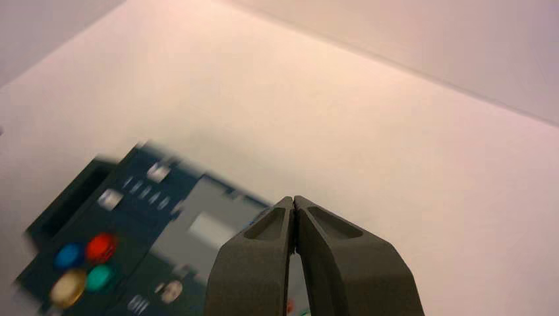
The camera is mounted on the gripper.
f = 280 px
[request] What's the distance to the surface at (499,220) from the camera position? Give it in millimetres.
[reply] Close to 398 mm.
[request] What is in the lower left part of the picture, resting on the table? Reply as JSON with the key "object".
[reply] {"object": "a dark board with round coloured buttons or knobs"}
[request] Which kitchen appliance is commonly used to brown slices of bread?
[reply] A toaster
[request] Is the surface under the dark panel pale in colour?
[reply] Yes, it is.
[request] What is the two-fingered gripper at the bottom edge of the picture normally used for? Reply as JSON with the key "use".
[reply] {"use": "grasping and holding objects"}
